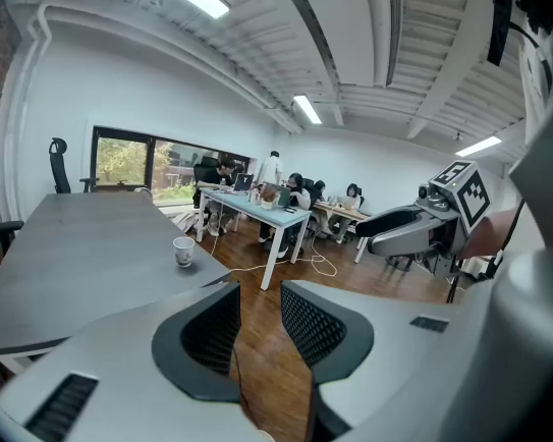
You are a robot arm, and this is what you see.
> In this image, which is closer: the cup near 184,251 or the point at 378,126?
cup near 184,251
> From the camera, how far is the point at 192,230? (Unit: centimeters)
210
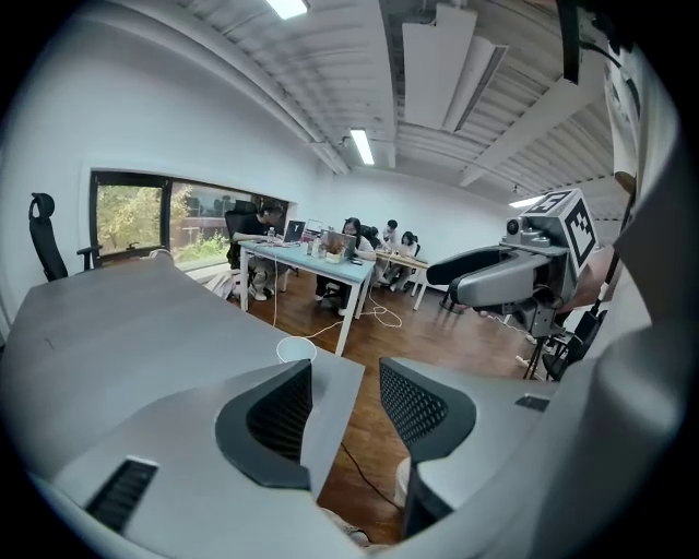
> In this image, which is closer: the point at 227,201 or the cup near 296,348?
cup near 296,348
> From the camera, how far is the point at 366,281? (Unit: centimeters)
182
